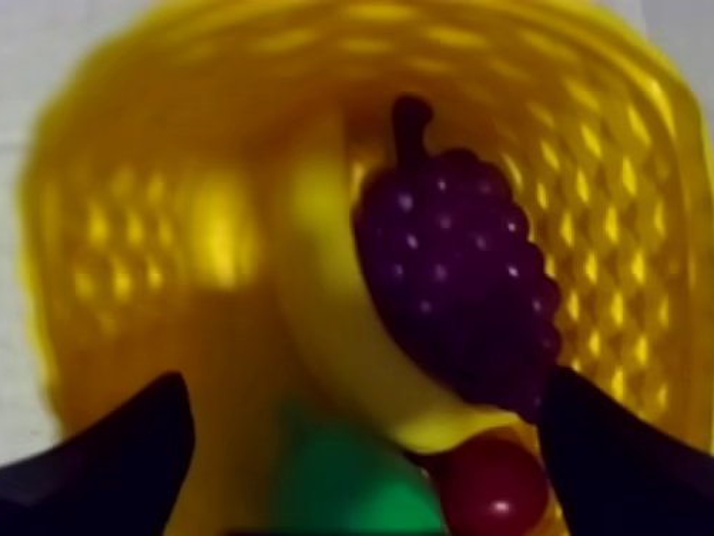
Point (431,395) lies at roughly 0.196 meters from the camera.
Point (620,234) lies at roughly 0.175 meters from the camera.
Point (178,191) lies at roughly 0.172 meters from the camera.
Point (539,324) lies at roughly 0.184 meters from the camera.
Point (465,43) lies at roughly 0.158 meters from the camera.
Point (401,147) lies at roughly 0.186 meters from the camera.
